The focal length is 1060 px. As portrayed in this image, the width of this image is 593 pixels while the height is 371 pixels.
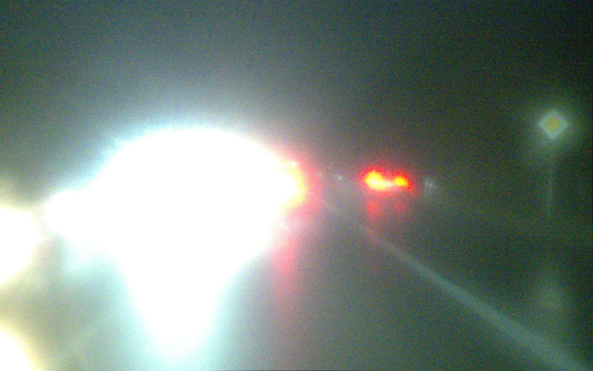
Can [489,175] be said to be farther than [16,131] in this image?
Yes

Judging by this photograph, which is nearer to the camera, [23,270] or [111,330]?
[111,330]

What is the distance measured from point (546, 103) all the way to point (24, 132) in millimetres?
17898

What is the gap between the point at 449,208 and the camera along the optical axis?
54400 mm

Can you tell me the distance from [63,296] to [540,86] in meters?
17.9

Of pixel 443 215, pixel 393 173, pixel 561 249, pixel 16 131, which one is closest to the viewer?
pixel 16 131

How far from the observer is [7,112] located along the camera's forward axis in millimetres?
11663

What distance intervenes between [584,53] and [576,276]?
5.61 meters

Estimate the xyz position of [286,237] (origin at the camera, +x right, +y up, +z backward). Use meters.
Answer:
(-0.19, -1.31, -24.95)

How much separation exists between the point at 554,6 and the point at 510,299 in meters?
7.43

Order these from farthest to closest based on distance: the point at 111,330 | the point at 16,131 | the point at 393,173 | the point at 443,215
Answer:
the point at 443,215
the point at 393,173
the point at 16,131
the point at 111,330

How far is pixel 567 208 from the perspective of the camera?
26.9m

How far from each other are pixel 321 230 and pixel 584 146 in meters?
7.17

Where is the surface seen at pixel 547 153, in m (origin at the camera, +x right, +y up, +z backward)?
(6.45, 0.70, -26.98)

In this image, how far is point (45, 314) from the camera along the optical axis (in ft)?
38.3

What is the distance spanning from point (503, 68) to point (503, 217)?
3.80m

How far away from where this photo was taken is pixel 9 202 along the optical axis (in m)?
11.9

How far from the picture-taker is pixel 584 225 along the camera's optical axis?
2673cm

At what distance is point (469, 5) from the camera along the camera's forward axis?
88.6 feet

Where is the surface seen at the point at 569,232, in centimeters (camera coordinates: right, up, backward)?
(697, -128, -2683)

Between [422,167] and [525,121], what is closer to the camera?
[525,121]

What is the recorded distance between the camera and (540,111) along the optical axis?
88.6 feet

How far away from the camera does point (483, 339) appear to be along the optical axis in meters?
9.27
